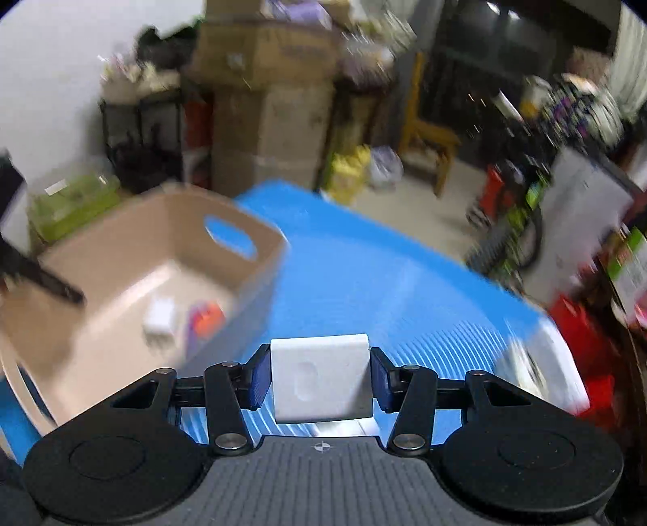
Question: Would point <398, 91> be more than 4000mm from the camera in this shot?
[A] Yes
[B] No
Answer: B

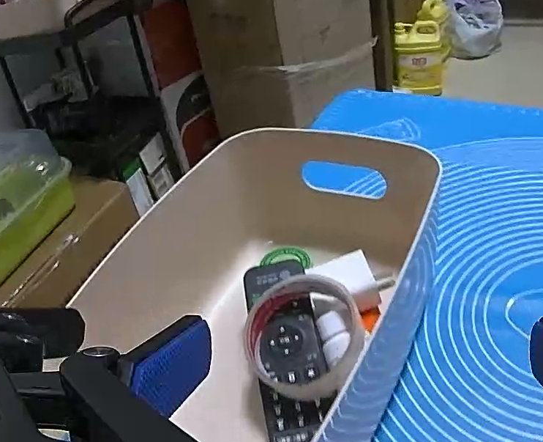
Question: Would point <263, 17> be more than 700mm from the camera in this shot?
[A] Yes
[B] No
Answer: A

